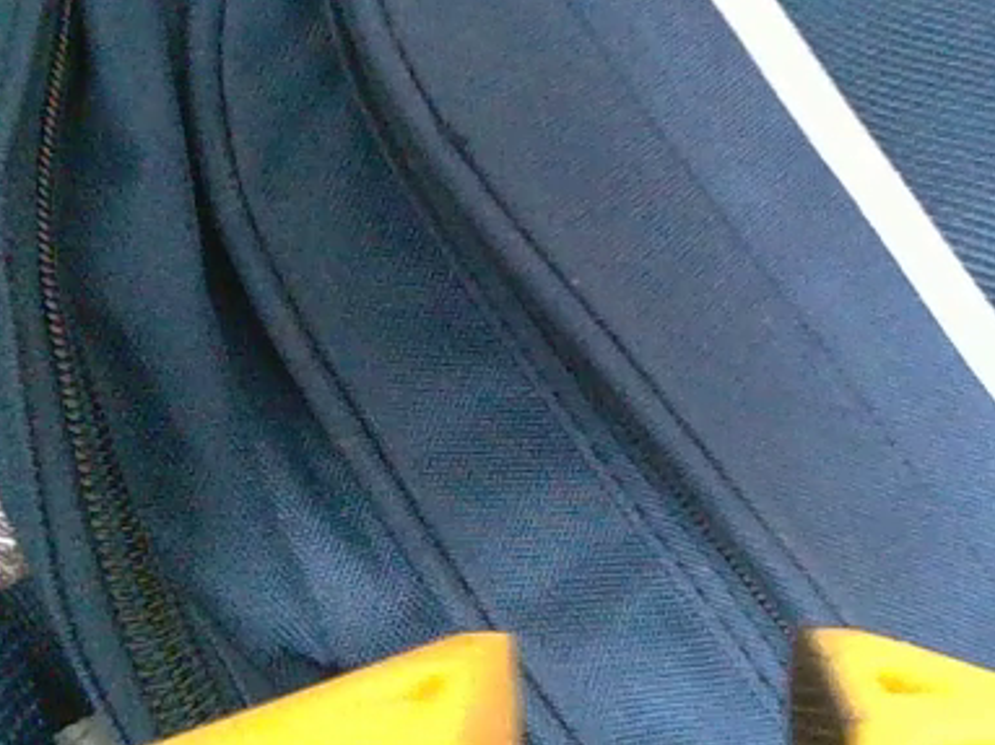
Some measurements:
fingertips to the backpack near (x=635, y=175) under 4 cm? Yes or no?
no

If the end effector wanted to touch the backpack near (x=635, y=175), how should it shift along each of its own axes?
left by 0.3 cm, up by 2.5 cm and forward by 7.1 cm

